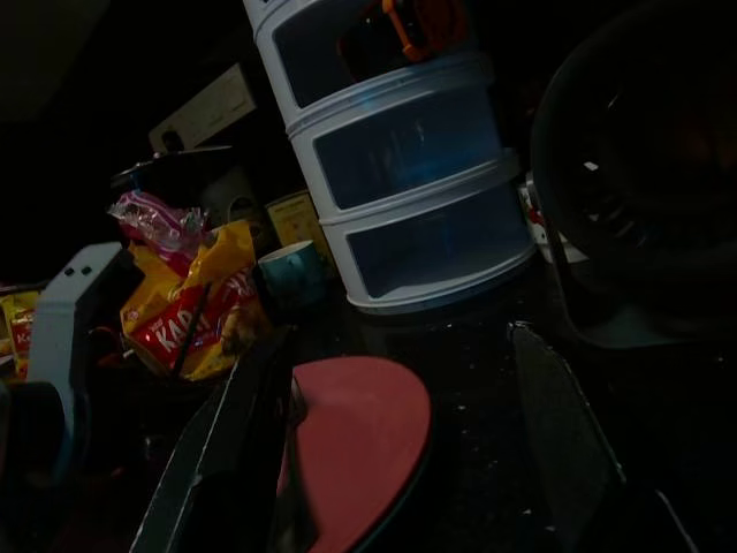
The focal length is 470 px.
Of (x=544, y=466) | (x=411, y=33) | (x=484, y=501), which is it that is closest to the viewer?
(x=544, y=466)

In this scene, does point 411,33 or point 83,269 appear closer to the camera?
point 83,269

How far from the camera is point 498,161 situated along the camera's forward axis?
0.474m

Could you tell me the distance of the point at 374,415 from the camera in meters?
0.272

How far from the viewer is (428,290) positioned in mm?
480

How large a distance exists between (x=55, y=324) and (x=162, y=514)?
0.773 ft

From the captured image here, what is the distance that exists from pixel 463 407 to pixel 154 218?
374mm

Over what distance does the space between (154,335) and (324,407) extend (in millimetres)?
278

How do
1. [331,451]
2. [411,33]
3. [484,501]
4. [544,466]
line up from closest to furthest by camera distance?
[544,466], [484,501], [331,451], [411,33]

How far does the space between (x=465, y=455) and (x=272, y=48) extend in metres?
0.411

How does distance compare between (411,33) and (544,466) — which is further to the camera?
(411,33)

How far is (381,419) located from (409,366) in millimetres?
99

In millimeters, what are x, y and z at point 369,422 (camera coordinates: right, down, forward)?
(2, 92, 268)

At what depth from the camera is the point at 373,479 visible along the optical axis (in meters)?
0.218

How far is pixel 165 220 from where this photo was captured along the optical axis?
48.6 centimetres

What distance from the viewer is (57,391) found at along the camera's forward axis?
239 mm

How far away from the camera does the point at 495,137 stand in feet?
1.807

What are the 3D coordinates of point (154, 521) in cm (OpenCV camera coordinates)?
(-2.8, 3.4, 6.0)

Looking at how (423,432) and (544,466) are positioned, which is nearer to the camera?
(544,466)

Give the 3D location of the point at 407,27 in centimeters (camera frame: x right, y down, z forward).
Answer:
(3.5, -19.8, 38.7)

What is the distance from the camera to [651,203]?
0.828 ft

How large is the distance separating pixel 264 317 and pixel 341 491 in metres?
0.334

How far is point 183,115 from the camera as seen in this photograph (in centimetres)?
94.9
